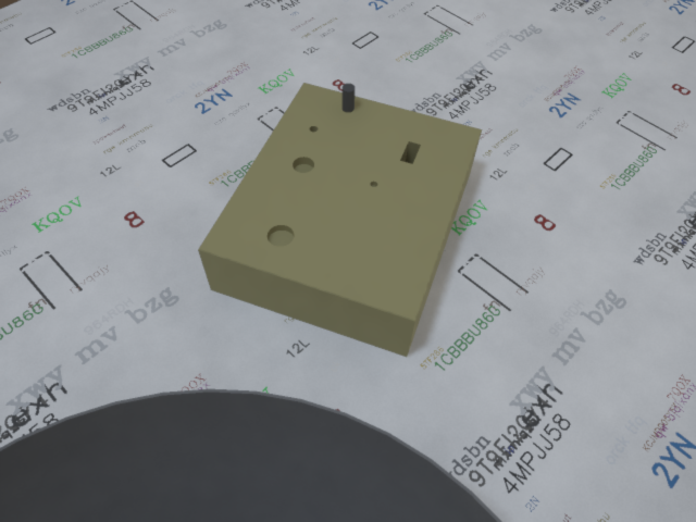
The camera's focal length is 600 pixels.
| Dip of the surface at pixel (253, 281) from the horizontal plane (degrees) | 90 |
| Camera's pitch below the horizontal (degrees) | 56 |
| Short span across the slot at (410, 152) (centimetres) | 0.8 |
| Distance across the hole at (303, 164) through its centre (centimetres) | 1.2 |
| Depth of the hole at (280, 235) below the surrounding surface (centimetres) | 0.5 |
